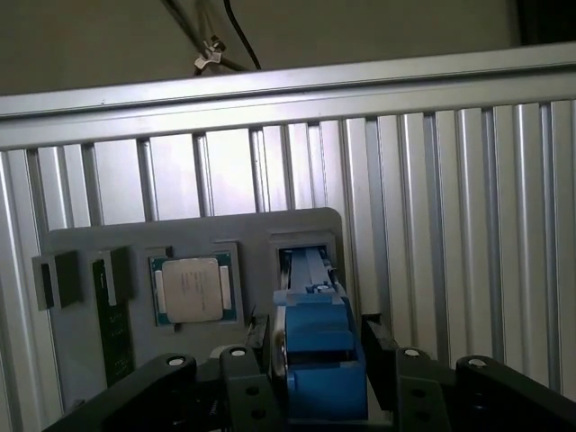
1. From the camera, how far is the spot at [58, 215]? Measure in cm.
I'd say 24.7 cm.
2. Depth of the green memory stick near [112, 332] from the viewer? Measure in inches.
The green memory stick near [112, 332] sits about 8.9 in away.
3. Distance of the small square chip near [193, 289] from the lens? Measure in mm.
I'd say 229 mm.
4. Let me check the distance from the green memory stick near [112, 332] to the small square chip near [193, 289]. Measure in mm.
~59 mm
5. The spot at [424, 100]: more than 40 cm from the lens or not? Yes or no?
no
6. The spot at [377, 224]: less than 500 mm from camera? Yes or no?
yes
